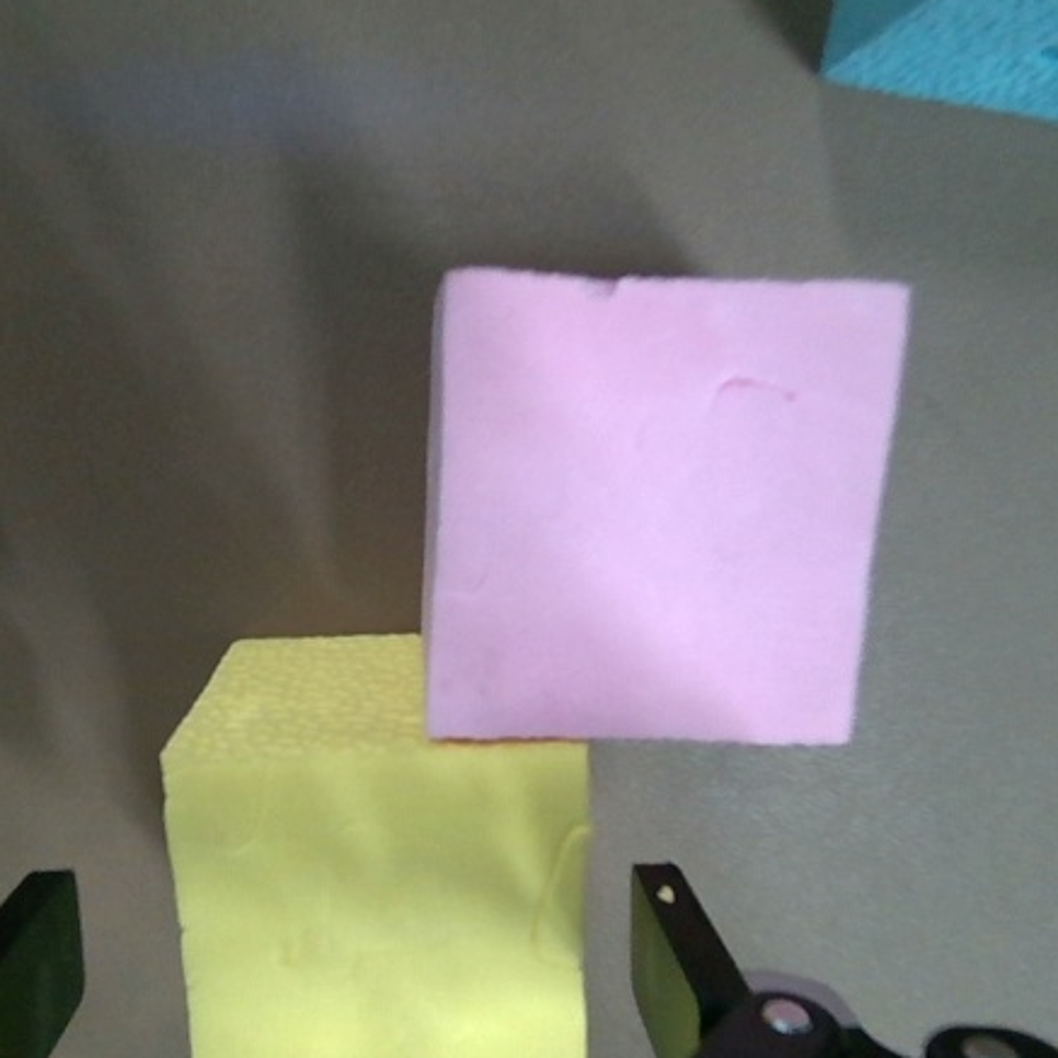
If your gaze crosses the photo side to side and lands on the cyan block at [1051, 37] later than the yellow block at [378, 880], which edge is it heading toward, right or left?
right
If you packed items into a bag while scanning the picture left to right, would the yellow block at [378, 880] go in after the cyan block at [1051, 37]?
no
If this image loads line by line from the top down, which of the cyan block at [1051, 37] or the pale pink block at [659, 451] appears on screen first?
the cyan block
